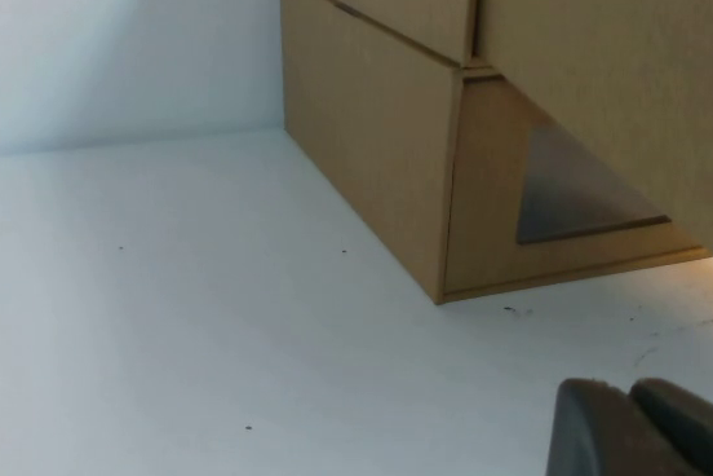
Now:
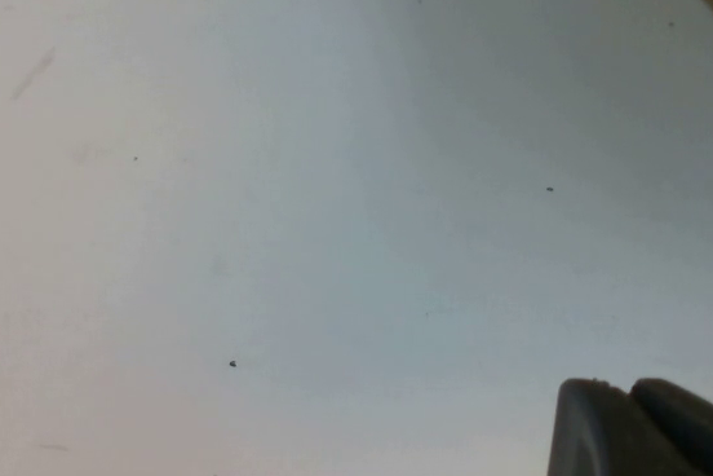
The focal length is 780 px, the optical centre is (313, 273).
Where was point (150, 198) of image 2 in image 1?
out of view
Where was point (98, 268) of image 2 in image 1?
out of view
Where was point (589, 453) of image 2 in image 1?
on the gripper
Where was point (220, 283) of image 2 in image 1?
out of view
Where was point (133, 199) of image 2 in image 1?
out of view
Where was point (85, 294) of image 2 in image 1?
out of view
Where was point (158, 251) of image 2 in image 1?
out of view
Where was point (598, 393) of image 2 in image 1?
on the gripper
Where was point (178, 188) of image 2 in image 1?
out of view
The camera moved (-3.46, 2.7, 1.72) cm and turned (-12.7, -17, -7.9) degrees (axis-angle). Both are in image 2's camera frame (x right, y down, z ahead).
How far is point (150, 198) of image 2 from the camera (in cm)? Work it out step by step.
In image 1: out of view, so can't triangulate
Depth by eye ≈ 29.0 cm
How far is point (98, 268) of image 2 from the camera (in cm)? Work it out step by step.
In image 1: out of view, so can't triangulate
Depth by eye ≈ 27.4 cm
